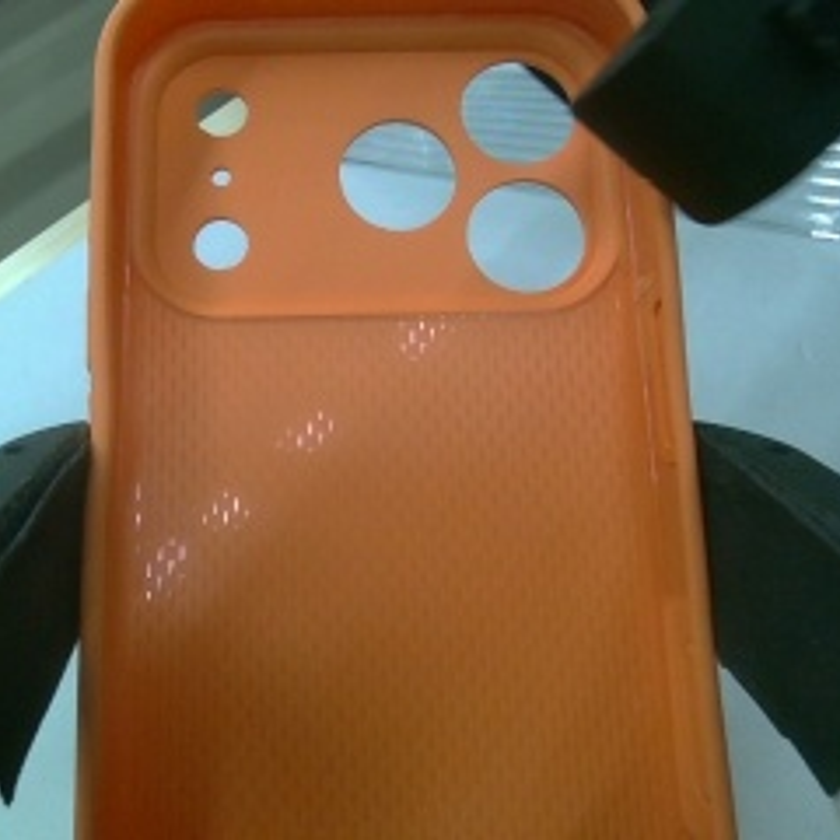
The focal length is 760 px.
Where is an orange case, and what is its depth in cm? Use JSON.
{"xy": [400, 645], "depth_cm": 8.9}
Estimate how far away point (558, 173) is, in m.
0.098
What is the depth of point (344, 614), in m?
0.089
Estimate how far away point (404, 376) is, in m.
0.094
